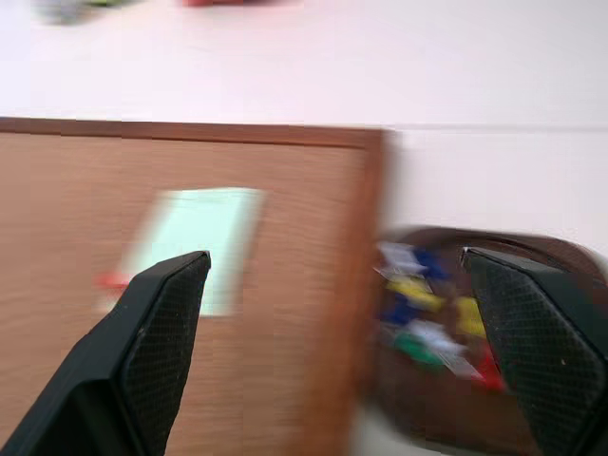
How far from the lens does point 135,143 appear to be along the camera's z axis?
0.239 metres

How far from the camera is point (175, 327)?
7.6 cm

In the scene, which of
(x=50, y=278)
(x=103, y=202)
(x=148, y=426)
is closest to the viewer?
(x=148, y=426)

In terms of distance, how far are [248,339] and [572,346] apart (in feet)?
0.328

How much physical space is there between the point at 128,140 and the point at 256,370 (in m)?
0.184

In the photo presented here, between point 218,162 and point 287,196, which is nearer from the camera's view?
point 287,196

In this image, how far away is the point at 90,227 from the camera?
0.618ft

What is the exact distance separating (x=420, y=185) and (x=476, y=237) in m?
0.045

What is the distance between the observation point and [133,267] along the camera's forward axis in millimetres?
166

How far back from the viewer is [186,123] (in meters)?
0.245

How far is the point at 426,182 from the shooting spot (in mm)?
197

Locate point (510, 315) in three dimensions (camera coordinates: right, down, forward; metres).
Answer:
(0.046, 0.019, 0.081)

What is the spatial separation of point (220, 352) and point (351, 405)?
0.049 meters

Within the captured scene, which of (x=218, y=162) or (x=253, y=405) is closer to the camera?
(x=253, y=405)

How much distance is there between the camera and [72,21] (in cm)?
49.2

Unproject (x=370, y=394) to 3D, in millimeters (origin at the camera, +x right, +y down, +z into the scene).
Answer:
(23, 54, 122)

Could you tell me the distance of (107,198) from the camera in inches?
8.01

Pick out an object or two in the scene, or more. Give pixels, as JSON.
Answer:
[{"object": "dark reddish-brown tray", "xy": [418, 404]}]
